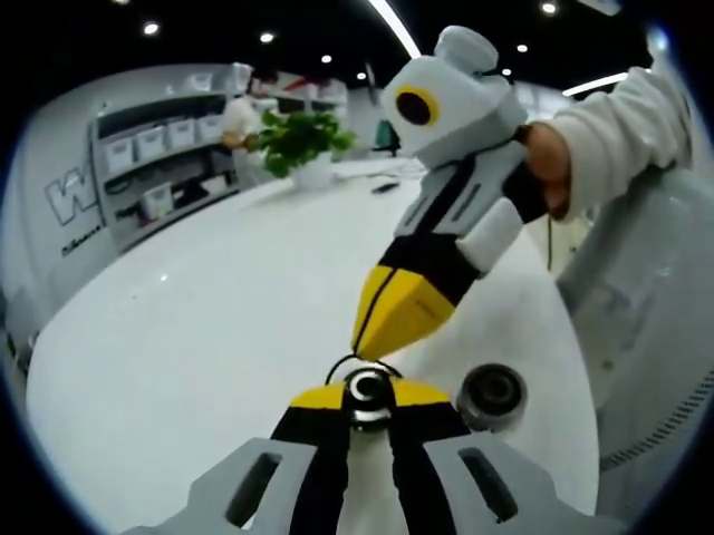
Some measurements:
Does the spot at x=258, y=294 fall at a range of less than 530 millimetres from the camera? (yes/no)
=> yes
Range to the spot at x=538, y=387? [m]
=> 0.12 metres
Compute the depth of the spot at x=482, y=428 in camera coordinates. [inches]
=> 4 inches
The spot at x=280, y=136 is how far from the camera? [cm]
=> 61 centimetres
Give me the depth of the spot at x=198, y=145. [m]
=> 1.49 metres
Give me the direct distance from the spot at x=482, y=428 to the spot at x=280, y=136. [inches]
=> 31 inches
